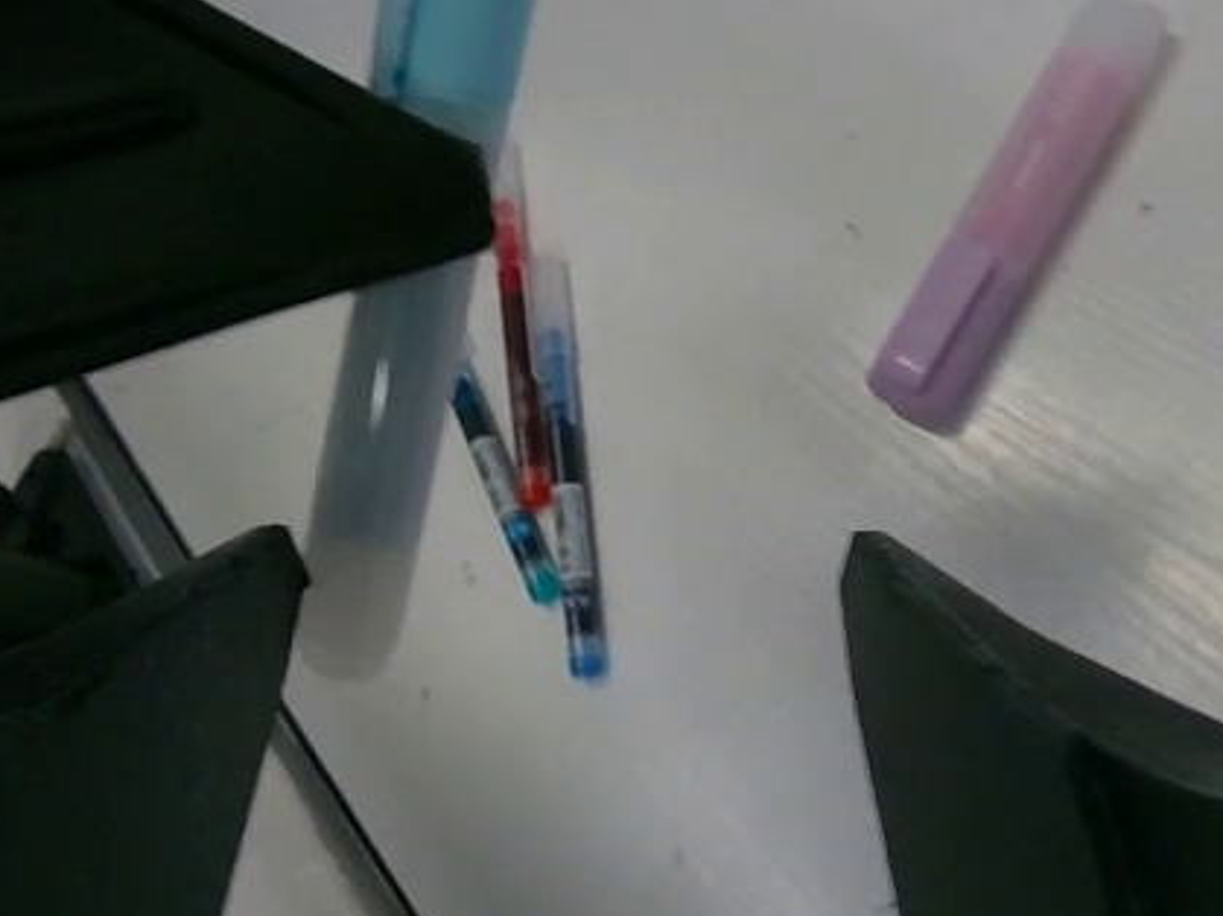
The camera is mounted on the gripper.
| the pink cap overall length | 4.9 inches |
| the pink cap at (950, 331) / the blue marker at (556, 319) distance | 5.3 inches |
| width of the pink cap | 1.0 inches |
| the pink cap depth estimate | 11.6 inches |
